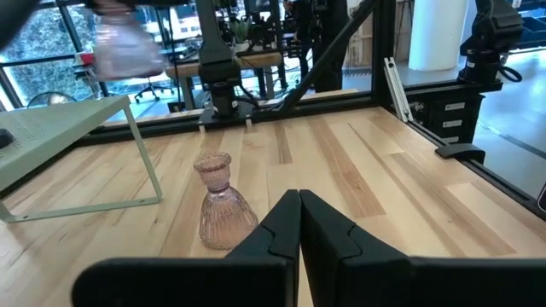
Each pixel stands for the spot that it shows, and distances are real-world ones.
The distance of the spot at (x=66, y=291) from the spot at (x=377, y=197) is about 0.360 meters.
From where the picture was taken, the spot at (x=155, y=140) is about 0.648 meters away.
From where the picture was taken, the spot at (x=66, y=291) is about 0.278 meters away.
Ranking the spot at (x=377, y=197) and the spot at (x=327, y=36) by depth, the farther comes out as the spot at (x=327, y=36).
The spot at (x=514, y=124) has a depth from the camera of 2.303 meters.
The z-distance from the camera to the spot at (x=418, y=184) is 0.363 meters.
